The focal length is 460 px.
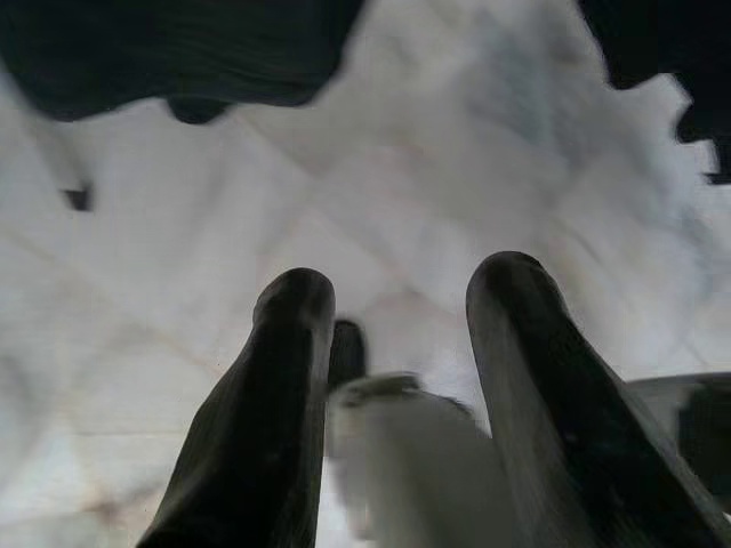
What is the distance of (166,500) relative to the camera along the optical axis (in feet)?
0.199

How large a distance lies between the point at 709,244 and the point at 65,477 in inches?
41.42

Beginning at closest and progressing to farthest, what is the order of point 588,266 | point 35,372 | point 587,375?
1. point 587,375
2. point 35,372
3. point 588,266

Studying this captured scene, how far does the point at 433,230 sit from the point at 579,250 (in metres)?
0.267

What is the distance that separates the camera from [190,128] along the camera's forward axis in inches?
22.64

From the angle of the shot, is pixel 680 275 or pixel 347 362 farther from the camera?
pixel 680 275

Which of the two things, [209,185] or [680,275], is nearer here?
[209,185]

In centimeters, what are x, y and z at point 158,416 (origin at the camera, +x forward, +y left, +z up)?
(58.1, 26.4, -17.6)

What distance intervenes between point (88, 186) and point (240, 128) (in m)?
0.198

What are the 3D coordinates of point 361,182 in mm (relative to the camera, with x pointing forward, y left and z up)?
(609, 5, 127)

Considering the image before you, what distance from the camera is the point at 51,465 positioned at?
1.853ft

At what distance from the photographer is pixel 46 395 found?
561 millimetres

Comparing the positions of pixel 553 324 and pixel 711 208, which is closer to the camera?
pixel 553 324

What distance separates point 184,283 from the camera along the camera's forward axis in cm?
58.0

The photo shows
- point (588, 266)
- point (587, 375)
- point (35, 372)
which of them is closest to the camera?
point (587, 375)

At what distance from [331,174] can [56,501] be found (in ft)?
1.771

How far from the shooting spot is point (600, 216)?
750 millimetres

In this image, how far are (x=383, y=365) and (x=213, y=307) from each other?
236 mm

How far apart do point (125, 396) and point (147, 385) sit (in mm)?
31

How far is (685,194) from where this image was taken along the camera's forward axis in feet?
2.605

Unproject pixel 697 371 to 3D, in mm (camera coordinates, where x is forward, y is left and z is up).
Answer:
(757, -555, -157)

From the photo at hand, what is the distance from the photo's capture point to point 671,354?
753 millimetres

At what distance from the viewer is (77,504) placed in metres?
0.571
